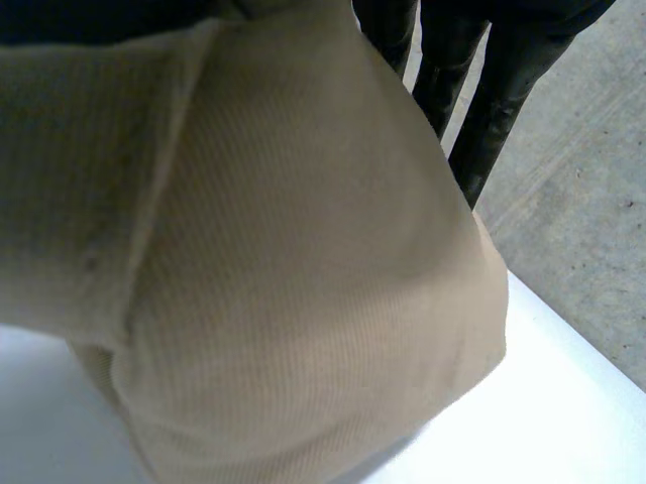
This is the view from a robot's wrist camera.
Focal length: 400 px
Of pixel (503, 195) and pixel (620, 301), the shallower in depth is pixel (620, 301).
The camera is separated from pixel (627, 158) by 47.1 cm.
Between pixel (599, 207) and pixel (552, 109), the distance is 14.2 cm.
Seen from the camera, pixel (526, 168) lies at a depth of 53.8 cm.
